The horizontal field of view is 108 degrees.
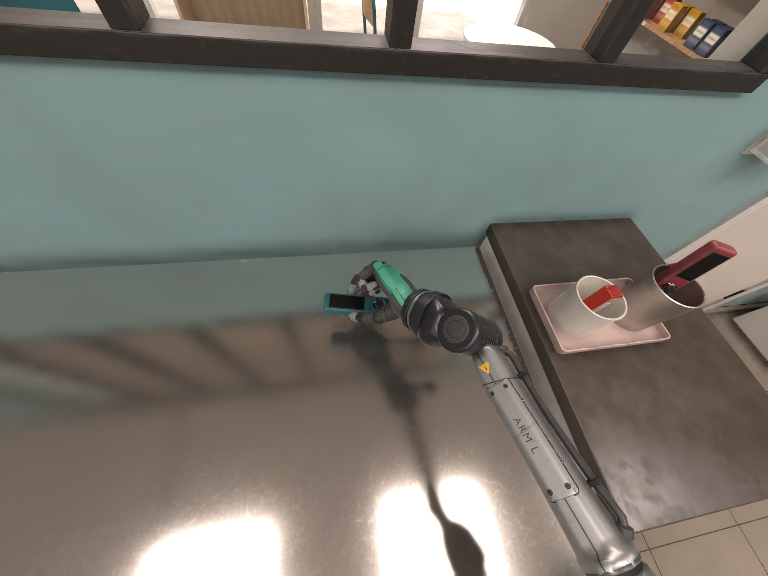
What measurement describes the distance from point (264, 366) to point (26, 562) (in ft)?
1.133

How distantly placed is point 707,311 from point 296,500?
247.6 centimetres

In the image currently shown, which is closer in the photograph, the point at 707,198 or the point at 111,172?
the point at 111,172

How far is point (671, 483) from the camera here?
0.428 m

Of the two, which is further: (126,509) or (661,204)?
(661,204)

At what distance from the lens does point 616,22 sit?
0.361 meters

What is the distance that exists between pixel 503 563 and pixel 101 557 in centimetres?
53.7

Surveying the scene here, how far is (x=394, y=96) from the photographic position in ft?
1.310

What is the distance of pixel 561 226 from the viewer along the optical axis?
2.279 feet

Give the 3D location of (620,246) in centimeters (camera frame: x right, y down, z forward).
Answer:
(57.6, -10.1, 68.1)

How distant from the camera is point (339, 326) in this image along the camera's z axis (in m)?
0.554

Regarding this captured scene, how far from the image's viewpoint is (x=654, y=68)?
1.336 ft

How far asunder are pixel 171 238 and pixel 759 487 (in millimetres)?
1109

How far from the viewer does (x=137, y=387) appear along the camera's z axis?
46.2 cm

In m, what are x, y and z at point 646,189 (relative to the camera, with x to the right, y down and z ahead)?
(0.615, -0.231, 0.655)

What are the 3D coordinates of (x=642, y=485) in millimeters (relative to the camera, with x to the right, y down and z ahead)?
(391, 298, 423)

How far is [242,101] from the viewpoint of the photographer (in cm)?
37.6

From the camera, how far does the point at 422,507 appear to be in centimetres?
42.1

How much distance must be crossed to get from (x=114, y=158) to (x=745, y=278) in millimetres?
2296

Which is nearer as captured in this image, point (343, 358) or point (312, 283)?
point (343, 358)

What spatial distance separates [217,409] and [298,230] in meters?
0.364

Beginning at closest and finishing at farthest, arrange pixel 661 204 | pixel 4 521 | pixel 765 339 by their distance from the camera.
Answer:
pixel 4 521, pixel 661 204, pixel 765 339

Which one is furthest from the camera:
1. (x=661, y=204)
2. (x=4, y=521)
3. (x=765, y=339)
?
(x=765, y=339)
